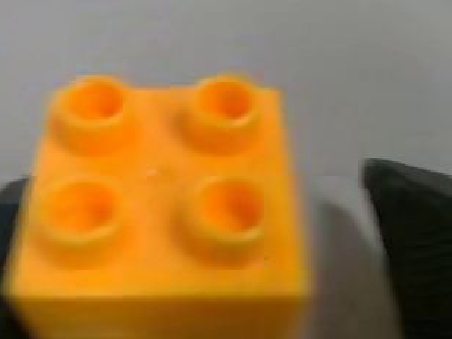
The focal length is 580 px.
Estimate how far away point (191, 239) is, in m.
0.064
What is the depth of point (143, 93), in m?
0.079
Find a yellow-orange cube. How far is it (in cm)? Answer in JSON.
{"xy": [156, 276], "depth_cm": 6.2}
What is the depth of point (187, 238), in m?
0.065
